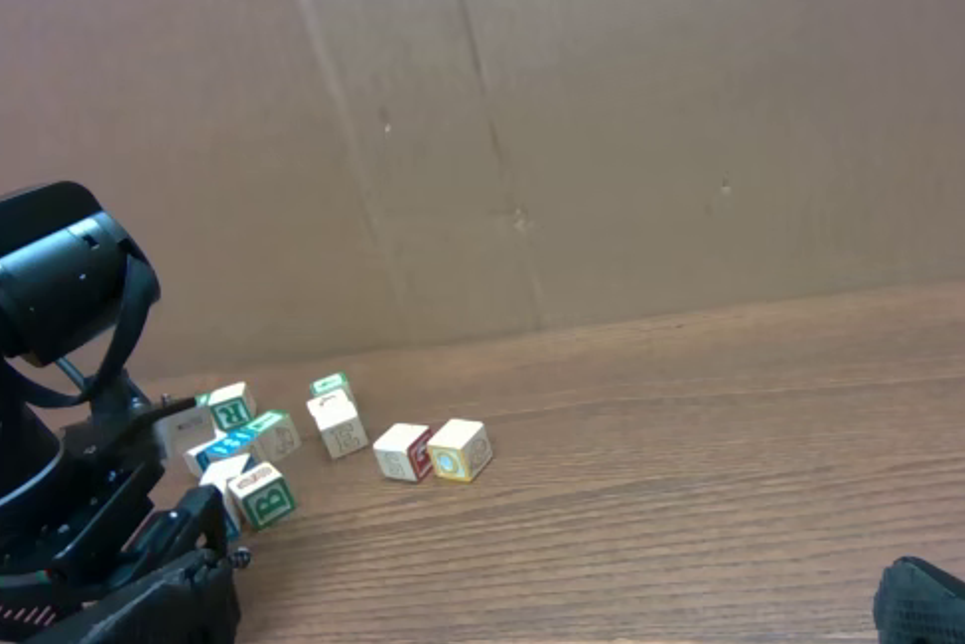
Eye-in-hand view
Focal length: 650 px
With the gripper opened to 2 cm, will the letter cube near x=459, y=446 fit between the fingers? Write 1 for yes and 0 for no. 0
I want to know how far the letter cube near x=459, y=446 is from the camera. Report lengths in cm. 43.2
